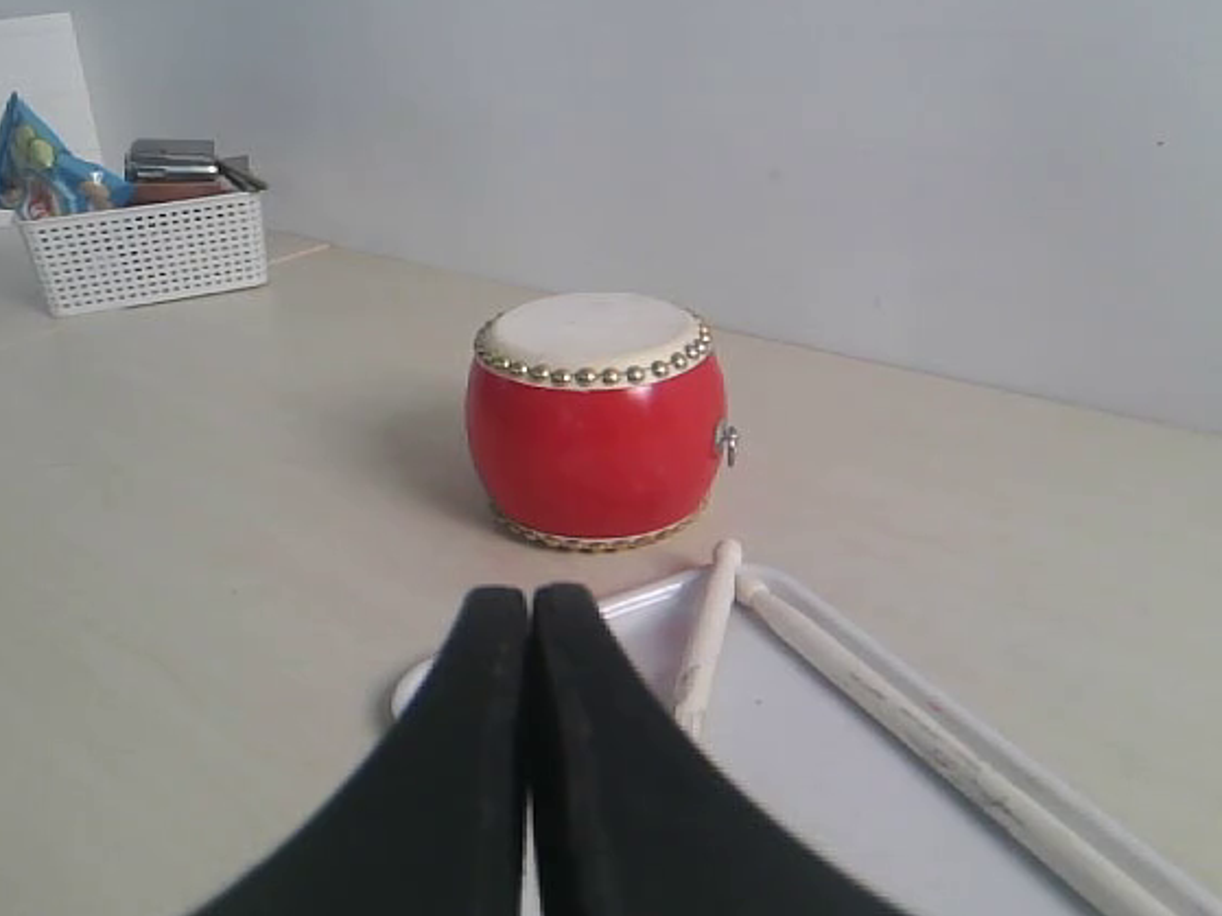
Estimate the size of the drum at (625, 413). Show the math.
True span ≈ 13.4 cm
Opposite edges: (470, 450), (723, 390)
Apparent span = √((723 − 470)² + (450 − 390)²) = 260 px
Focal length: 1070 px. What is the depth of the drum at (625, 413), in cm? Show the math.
Distance from the camera = focal length × true span / apparent span = 1070 × 13.4 / 260 = 55.1 cm
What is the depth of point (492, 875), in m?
0.067
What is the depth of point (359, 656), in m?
0.490
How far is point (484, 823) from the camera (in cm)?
7.3
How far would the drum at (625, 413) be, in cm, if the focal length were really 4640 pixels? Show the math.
Distance from the camera = focal length × true span / apparent span = 4640 × 13.4 / 260 = 239.1 cm
